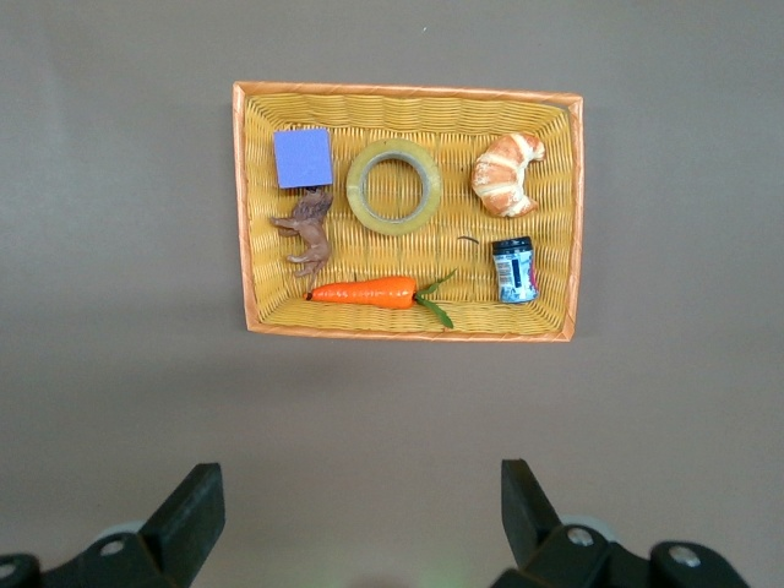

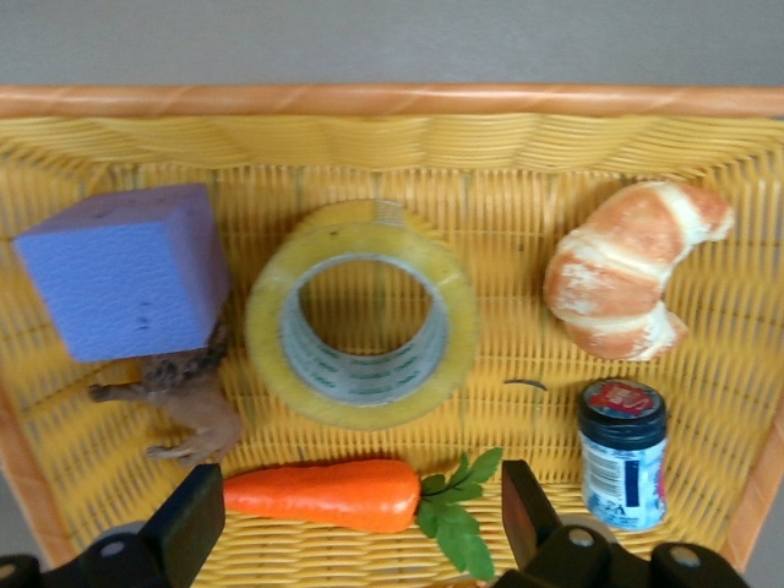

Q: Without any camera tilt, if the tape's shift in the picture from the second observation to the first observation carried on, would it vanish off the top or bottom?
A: top
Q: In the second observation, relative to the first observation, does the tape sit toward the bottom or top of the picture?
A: bottom
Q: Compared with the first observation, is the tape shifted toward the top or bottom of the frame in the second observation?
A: bottom
